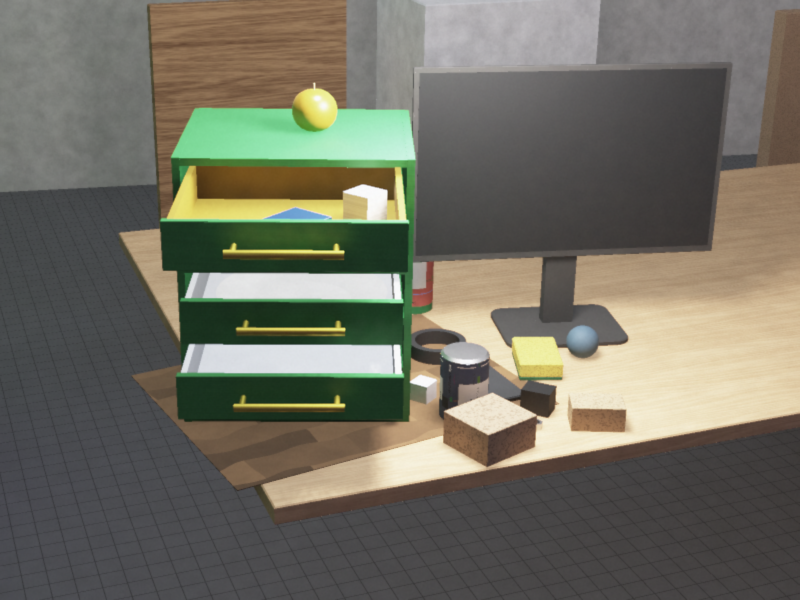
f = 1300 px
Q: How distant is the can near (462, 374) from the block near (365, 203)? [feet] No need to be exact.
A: 1 foot.
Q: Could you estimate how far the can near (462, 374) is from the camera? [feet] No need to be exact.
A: 6 feet.
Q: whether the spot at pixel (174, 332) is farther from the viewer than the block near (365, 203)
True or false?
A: True.
